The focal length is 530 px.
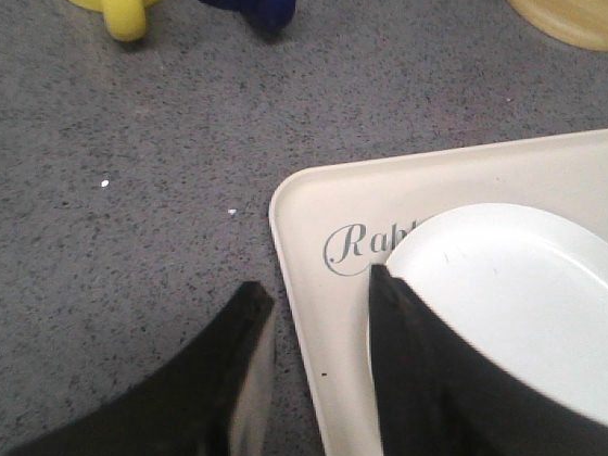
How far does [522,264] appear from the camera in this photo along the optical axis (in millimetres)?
327

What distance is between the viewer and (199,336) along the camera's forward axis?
9.7cm

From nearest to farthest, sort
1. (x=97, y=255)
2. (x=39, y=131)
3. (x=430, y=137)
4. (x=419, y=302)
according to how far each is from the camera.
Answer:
(x=419, y=302) < (x=97, y=255) < (x=39, y=131) < (x=430, y=137)

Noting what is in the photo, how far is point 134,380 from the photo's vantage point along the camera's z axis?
10.71 inches

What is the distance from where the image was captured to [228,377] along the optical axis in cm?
7.9

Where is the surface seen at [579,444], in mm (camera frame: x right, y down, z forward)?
(31, 24, 61)

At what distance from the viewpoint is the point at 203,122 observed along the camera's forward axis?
350mm

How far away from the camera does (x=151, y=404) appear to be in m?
0.073

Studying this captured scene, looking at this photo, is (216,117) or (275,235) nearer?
(275,235)

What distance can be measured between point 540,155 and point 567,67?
107 mm

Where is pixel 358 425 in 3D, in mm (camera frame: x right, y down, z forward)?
(28, 99, 276)

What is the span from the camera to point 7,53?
353 mm

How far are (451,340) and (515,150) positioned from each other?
30.7 centimetres

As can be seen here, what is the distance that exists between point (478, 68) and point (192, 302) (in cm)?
28.2

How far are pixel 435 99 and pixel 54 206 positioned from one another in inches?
10.42

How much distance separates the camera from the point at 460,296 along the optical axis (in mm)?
312

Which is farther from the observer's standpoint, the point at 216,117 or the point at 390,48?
the point at 390,48

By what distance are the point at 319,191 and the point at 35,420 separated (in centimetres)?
19.0

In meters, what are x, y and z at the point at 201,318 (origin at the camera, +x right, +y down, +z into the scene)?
(-0.055, 0.048, 0.291)

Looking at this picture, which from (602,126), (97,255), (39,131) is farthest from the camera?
(602,126)

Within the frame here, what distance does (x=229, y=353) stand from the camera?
0.087m

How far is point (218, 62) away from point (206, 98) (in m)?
0.034

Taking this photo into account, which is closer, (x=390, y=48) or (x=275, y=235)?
(x=275, y=235)
